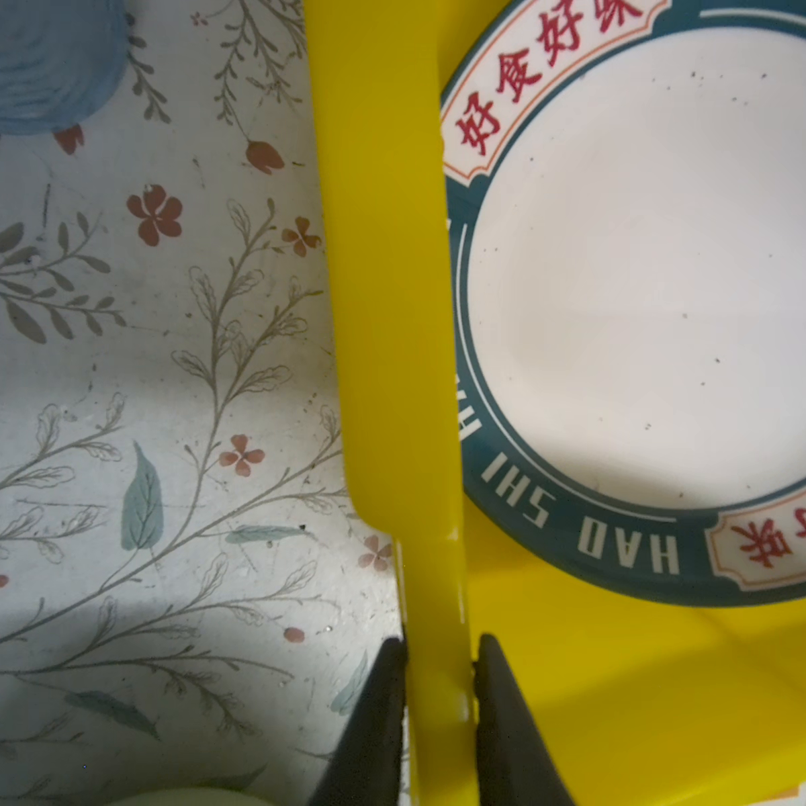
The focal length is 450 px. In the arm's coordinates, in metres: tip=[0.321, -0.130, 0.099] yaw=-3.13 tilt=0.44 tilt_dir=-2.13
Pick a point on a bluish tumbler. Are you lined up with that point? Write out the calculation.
Bluish tumbler: pixel (17, 65)
Going straight down, the gripper lands at: (433, 665)
Error right in the image ≈ -0.090 m
Error up in the image ≈ 0.125 m
Image right, in the arm's axes = (cos(yaw), sin(yaw)) = (cos(-3.13), sin(-3.13)) = (-1.000, -0.012)
Image up, in the arm's axes = (-sin(yaw), cos(yaw)) = (0.012, -1.000)
Move = error right * image right + error up * image up = -0.090 * (-1.000, -0.012) + 0.125 * (0.012, -1.000) = (0.091, -0.124) m
Goal = tip + move = (0.321, -0.130) + (0.091, -0.124) = (0.412, -0.254) m
Length of the move = sqrt(0.091^2 + (-0.124)^2) = 0.154 m
Lined up (within 0.02 m)? 0.154 >= 0.02, so no
